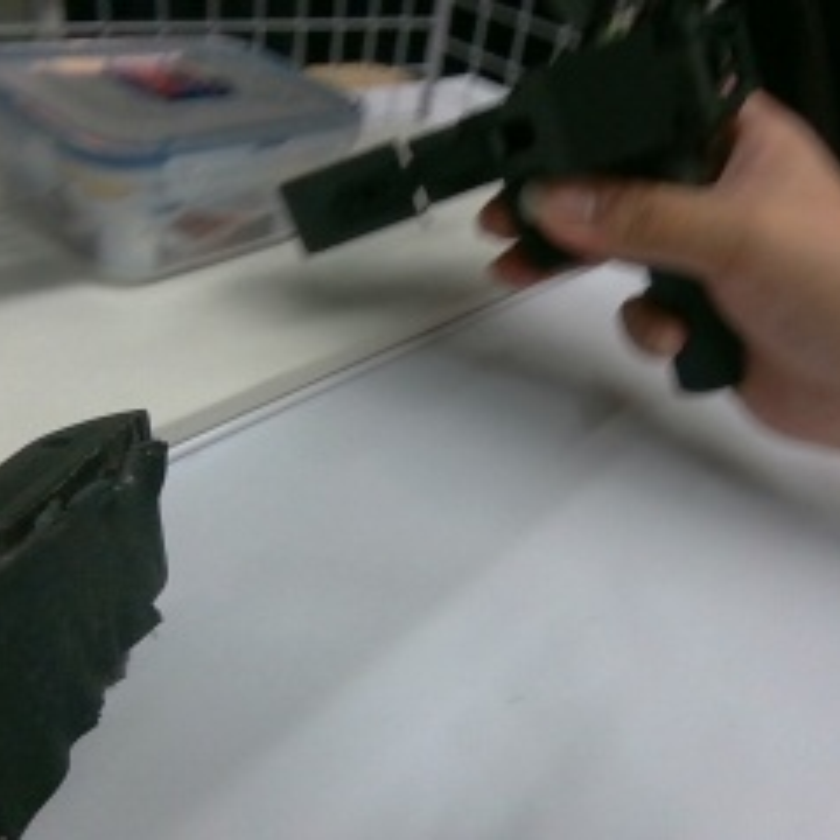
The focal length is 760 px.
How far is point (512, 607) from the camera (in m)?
0.206
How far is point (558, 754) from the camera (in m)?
0.175
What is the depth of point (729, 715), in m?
0.194
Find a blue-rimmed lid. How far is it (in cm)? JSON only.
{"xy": [138, 99], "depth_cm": 25.0}
